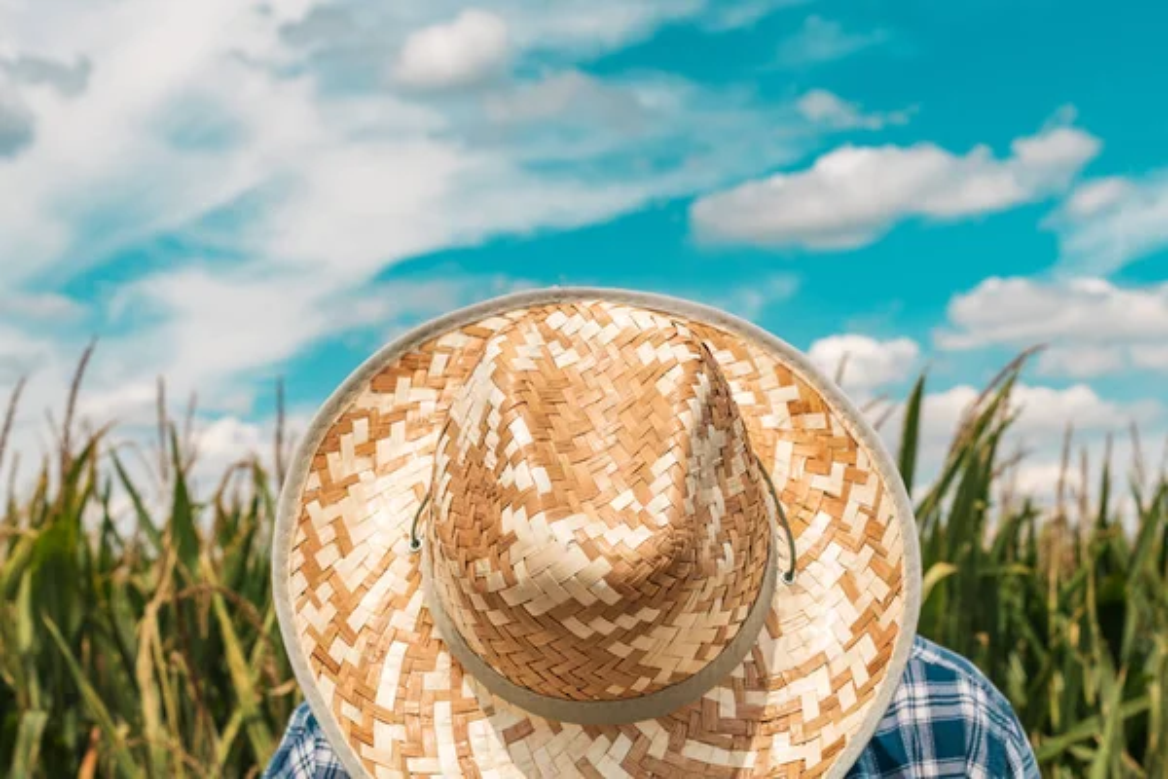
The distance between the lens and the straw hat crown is 35 in.
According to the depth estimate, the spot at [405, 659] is 38 in from the camera.
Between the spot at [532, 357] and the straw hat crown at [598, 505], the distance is 3 in.
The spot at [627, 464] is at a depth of 35 in.
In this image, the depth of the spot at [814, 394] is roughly 39 in.
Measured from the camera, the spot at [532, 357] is 36 in away.
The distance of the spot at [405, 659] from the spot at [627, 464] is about 7 in.
